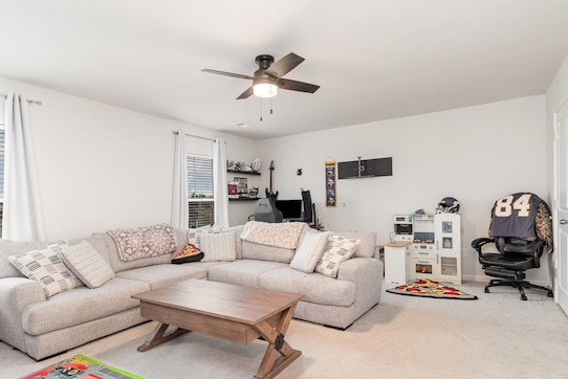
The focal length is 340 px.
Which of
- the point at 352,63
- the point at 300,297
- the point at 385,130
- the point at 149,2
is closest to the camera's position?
the point at 149,2

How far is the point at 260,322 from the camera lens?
2.24 metres

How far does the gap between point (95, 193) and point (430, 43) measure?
4011 mm

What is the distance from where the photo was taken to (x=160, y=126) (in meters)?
5.10

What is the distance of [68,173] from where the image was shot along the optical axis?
3924 mm

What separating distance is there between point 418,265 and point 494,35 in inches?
131

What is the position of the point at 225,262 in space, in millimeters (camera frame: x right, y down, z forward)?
(-754, 941, 4379)

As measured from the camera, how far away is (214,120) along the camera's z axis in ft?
17.7

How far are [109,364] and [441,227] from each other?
437cm

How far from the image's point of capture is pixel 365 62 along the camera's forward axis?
10.7ft

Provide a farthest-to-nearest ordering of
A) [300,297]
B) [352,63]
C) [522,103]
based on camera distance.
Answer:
[522,103]
[352,63]
[300,297]

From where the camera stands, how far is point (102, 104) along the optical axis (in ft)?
14.2

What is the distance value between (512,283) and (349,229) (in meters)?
2.48

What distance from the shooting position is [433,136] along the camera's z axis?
5323 mm

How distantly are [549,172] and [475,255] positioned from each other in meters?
1.45

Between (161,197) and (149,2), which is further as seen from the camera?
(161,197)

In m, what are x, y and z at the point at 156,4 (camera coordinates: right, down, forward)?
(-0.84, -1.21, 2.23)

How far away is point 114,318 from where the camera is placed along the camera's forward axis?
119 inches

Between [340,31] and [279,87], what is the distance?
707mm

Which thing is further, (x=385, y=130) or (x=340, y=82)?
(x=385, y=130)

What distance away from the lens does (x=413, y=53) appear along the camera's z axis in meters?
3.11

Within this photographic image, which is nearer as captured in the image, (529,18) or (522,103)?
(529,18)

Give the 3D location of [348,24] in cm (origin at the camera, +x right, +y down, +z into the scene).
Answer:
(48, -123, 257)
